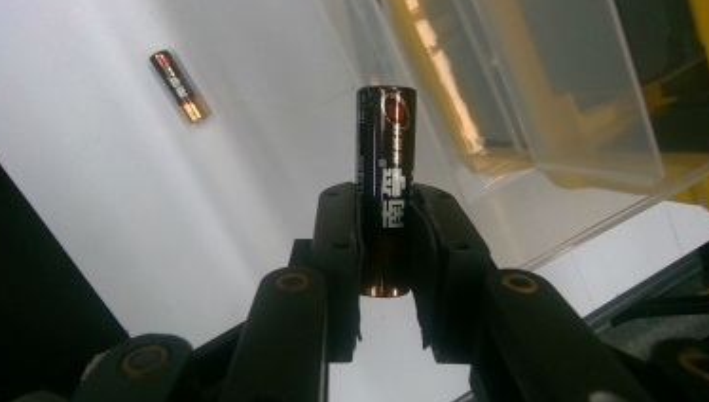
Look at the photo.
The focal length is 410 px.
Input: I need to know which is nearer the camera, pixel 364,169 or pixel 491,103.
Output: pixel 364,169
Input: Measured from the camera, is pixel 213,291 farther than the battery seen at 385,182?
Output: yes
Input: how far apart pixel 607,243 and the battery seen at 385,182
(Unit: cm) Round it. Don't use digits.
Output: thirty-five centimetres
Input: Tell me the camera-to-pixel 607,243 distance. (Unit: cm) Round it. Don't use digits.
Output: thirty-seven centimetres
